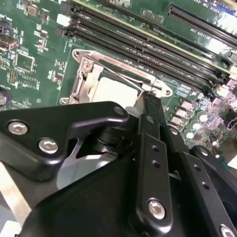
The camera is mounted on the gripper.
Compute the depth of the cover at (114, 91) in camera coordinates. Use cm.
20.7 cm

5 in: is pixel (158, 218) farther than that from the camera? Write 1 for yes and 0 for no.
0

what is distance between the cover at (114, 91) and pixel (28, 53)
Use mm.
88 mm

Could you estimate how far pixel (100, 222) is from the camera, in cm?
6.1 cm

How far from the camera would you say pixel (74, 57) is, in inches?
7.8 in

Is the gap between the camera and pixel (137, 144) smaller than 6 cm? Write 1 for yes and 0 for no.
0

